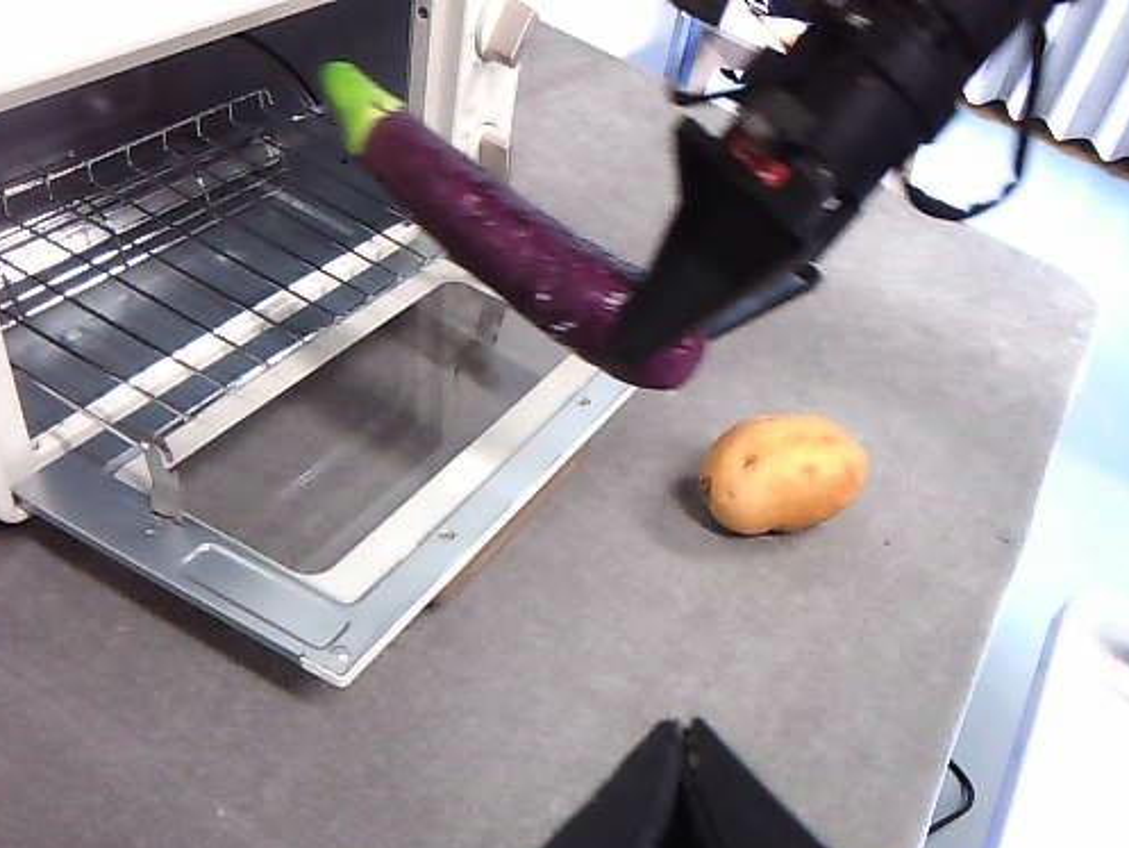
- Which side of the frame should the arm head for if it wants to touch the potato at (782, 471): left or right?
- right
- In a list sorted by decreasing x-coordinate, would an object exactly at the image centre come before or after the potato?
- after
